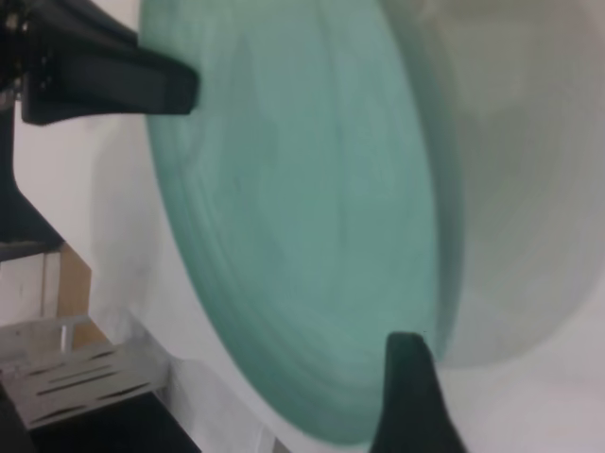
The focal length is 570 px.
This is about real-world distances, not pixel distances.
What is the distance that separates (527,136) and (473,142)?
2.4cm

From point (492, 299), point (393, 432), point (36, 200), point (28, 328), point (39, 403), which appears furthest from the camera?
point (28, 328)

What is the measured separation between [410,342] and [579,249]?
0.139 m

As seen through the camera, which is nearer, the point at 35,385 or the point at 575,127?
the point at 575,127

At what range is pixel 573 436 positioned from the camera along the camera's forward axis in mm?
234

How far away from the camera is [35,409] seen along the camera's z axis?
44.17 inches

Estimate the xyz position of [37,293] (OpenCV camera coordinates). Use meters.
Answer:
(-1.242, 0.296, 2.771)

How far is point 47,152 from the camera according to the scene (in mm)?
618

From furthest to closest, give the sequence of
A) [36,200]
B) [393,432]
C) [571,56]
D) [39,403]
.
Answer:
1. [39,403]
2. [36,200]
3. [571,56]
4. [393,432]

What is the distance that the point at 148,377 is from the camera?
49.92 inches

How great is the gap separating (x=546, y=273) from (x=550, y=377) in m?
0.044

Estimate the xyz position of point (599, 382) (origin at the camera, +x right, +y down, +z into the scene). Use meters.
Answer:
(0.117, 0.059, 0.224)

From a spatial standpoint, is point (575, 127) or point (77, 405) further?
point (77, 405)

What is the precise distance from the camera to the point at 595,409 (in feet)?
0.744

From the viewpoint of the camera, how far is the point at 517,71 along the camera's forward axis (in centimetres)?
23.5

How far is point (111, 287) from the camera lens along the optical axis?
1.767 ft

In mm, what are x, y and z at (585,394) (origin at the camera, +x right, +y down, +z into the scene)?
(114, 65, 229)

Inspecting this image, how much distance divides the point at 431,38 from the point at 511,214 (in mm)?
87

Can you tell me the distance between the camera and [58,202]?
613mm

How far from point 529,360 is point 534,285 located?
0.033 m

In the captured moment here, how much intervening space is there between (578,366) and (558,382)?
0.038 ft

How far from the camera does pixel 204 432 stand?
1130 millimetres

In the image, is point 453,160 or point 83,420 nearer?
point 453,160
